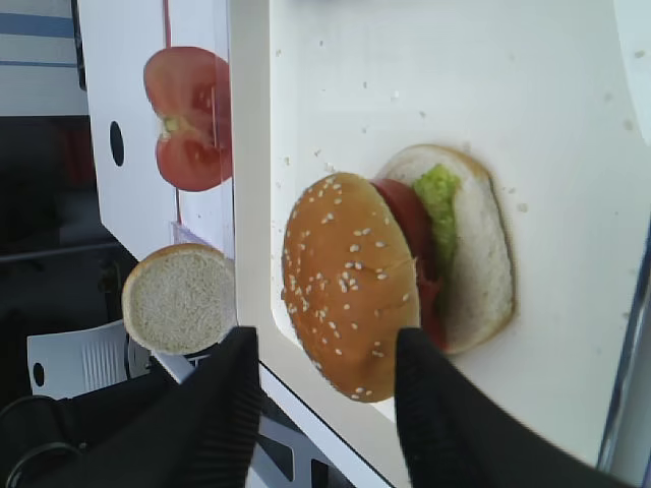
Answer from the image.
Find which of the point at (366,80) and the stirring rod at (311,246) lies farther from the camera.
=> I can't tell, because I don't see any stirring rod.
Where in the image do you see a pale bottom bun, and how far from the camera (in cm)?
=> (487,255), 19 cm
